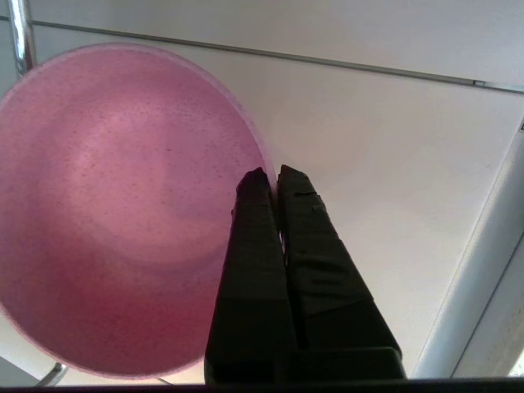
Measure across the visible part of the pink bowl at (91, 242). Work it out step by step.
True size ~ 13.4 cm
Edges: (52, 357), (159, 50)
Size in the image = sqrt((159 - 52)**2 + (357 - 50)**2) = 325 px
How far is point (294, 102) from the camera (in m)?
0.198
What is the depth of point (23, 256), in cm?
16.7
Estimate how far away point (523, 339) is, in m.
0.177
